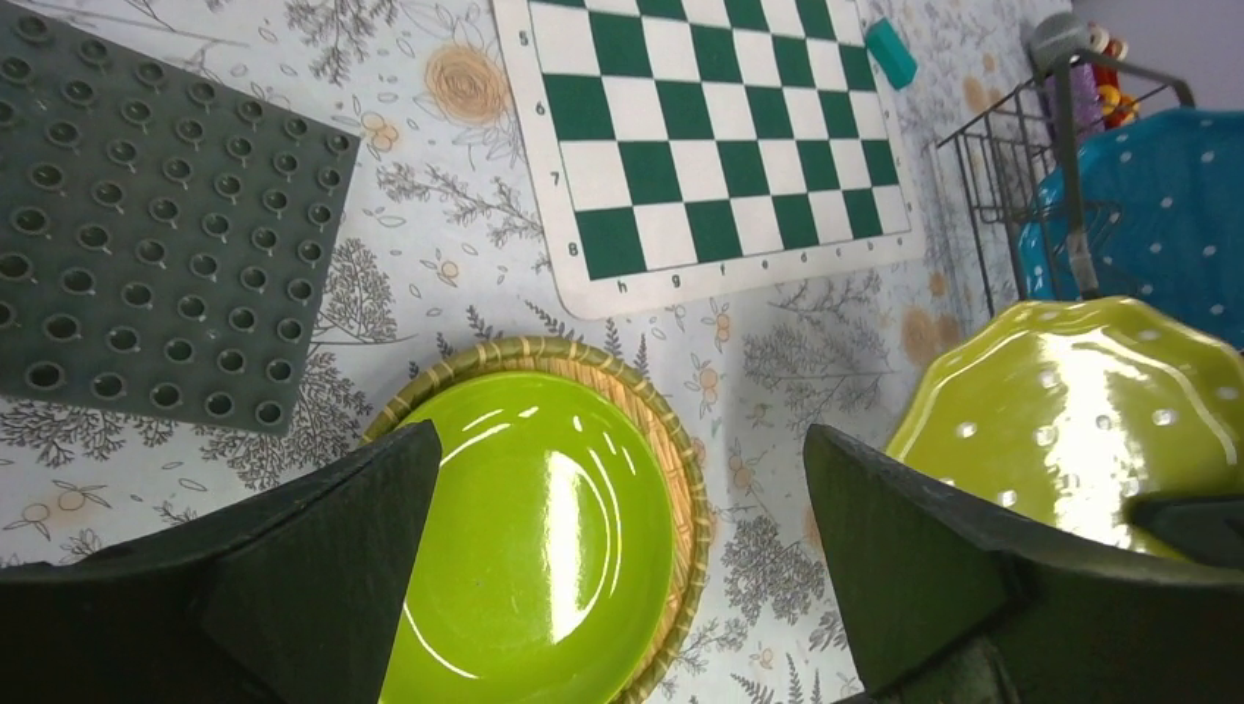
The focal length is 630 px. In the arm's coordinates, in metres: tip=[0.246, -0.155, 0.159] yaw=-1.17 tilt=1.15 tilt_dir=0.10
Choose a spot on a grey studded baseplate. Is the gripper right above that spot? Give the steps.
Grey studded baseplate: pixel (175, 184)
Where the gripper would land: (432, 454)
Offset right in the image ≈ -0.102 m
Offset up in the image ≈ 0.094 m
Image right, in the arm's axes = (cos(yaw), sin(yaw)) = (cos(-1.17), sin(-1.17)) = (0.390, -0.921)
Image up, in the arm's axes = (-sin(yaw), cos(yaw)) = (0.921, 0.390)
Move = offset right × image right + offset up × image up = -0.102 × (0.390, -0.921) + 0.094 × (0.921, 0.390) = (0.047, 0.131) m
New position = tip + move = (0.246, -0.155) + (0.047, 0.131) = (0.293, -0.024) m
Length of the move = √(0.047² + 0.131²) = 0.139 m
Lined up (within 0.02 m)? 0.139 ≥ 0.02, so no
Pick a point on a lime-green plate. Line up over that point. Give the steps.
Lime-green plate: pixel (537, 590)
Where the gripper would land: (432, 454)
Offset right in the image ≈ 0.046 m
Offset up in the image ≈ -0.059 m
Image right, in the arm's axes = (cos(yaw), sin(yaw)) = (cos(-1.17), sin(-1.17)) = (0.390, -0.921)
Image up, in the arm's axes = (-sin(yaw), cos(yaw)) = (0.921, 0.390)
Move = offset right × image right + offset up × image up = 0.046 × (0.390, -0.921) + (-0.059) × (0.921, 0.390) = (-0.036, -0.065) m
New position = tip + move = (0.246, -0.155) + (-0.036, -0.065) = (0.210, -0.220) m
Length of the move = √((-0.036)² + (-0.065)²) = 0.074 m
Already lined up (within 0.02 m)? 0.074 ≥ 0.02, so no
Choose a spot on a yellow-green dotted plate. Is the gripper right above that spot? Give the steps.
Yellow-green dotted plate: pixel (1077, 411)
Where the gripper would land: (432, 454)
Offset right in the image ≈ 0.263 m
Offset up in the image ≈ 0.022 m
Image right, in the arm's axes = (cos(yaw), sin(yaw)) = (cos(-1.17), sin(-1.17)) = (0.390, -0.921)
Image up, in the arm's axes = (-sin(yaw), cos(yaw)) = (0.921, 0.390)
Move = offset right × image right + offset up × image up = 0.263 × (0.390, -0.921) + 0.022 × (0.921, 0.390) = (0.123, -0.234) m
New position = tip + move = (0.246, -0.155) + (0.123, -0.234) = (0.369, -0.389) m
Length of the move = √(0.123² + (-0.234)²) = 0.264 m
Lined up (within 0.02 m)? 0.264 ≥ 0.02, so no
